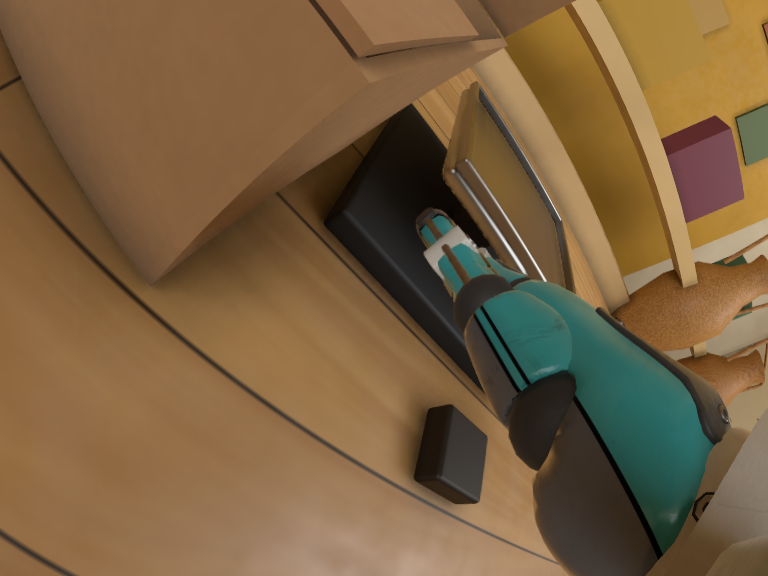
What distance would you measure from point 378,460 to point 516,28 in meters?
0.211

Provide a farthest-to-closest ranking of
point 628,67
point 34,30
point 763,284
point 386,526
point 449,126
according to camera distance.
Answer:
point 763,284 → point 628,67 → point 449,126 → point 386,526 → point 34,30

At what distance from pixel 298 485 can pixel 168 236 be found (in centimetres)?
10.4

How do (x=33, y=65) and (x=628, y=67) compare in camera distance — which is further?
(x=628, y=67)

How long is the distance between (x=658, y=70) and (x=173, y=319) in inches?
37.85

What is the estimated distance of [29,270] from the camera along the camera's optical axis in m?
0.087

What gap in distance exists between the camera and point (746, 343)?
5.510 feet

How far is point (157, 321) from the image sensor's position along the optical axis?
119mm

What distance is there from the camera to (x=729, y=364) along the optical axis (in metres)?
0.994

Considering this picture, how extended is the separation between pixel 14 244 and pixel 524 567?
14.48 inches

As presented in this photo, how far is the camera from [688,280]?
0.906 metres

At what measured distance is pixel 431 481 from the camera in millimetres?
182

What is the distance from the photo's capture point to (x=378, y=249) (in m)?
0.205

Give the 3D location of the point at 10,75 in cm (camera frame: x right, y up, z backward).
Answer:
(-14.4, 8.2, -8.6)

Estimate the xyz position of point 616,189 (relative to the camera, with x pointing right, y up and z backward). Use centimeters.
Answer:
(91.3, 38.7, -132.4)

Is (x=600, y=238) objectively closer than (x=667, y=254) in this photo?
Yes

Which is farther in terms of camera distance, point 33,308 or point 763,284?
point 763,284

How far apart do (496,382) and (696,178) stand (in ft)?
3.510

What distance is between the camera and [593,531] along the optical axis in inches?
1.47

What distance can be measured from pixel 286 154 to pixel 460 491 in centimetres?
18.9

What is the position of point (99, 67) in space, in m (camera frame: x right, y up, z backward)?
(-0.071, 0.055, -0.069)

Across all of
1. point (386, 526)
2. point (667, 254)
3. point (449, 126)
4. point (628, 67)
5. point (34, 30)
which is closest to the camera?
point (34, 30)

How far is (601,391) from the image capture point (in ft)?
0.154
